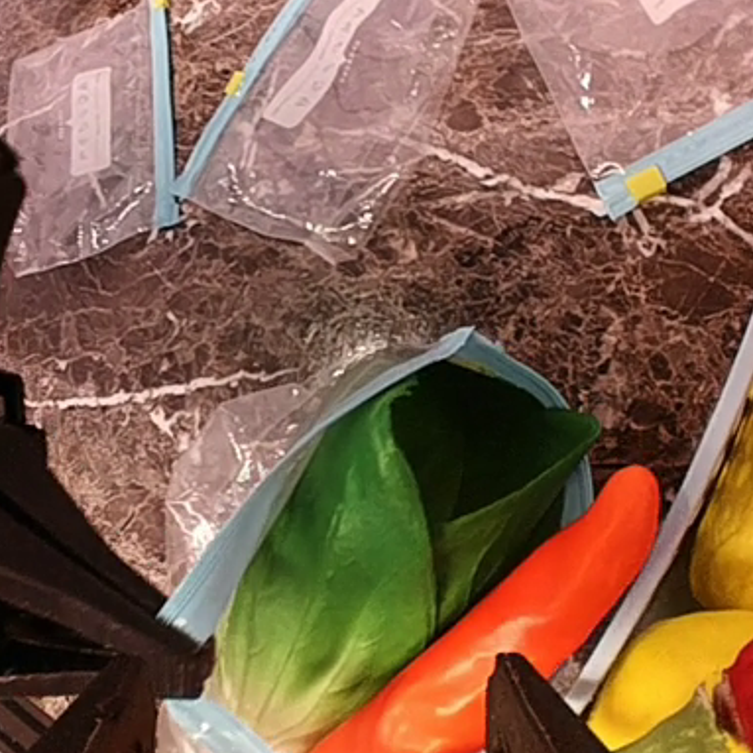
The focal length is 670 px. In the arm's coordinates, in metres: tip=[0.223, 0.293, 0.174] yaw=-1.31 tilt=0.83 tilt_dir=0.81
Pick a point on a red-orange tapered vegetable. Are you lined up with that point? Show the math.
Red-orange tapered vegetable: pixel (421, 728)
Where the gripper would land if lowered vertically: (468, 615)
Error right in the picture ~ -0.009 m
Error up in the picture ~ -0.029 m
Picture right, in the arm's axes = (cos(yaw), sin(yaw)) = (cos(-1.31), sin(-1.31)) = (0.258, -0.966)
Picture up, in the arm's axes = (-sin(yaw), cos(yaw)) = (0.966, 0.258)
Move = error right * picture right + error up * picture up = -0.009 * (0.258, -0.966) + (-0.029) * (0.966, 0.258) = (-0.030, 0.001) m
New position = tip + move = (0.223, 0.293) + (-0.030, 0.001) = (0.193, 0.294) m
Length of the move = sqrt((-0.030)**2 + 0.001**2) = 0.030 m
Lined up (within 0.02 m)? 0.030 >= 0.02, so no
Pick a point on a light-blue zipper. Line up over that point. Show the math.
Light-blue zipper: pixel (622, 189)
Where the gripper would land if lowered vertically: (468, 615)
Error right in the picture ~ 0.045 m
Error up in the picture ~ 0.142 m
Picture right, in the arm's axes = (cos(yaw), sin(yaw)) = (cos(-1.31), sin(-1.31)) = (0.258, -0.966)
Picture up, in the arm's axes = (-sin(yaw), cos(yaw)) = (0.966, 0.258)
Move = error right * picture right + error up * picture up = 0.045 * (0.258, -0.966) + 0.142 * (0.966, 0.258) = (0.149, -0.007) m
New position = tip + move = (0.223, 0.293) + (0.149, -0.007) = (0.372, 0.286) m
Length of the move = sqrt(0.149**2 + (-0.007)**2) = 0.149 m
Lined up before the move (within 0.02 m)? 0.149 >= 0.02, so no
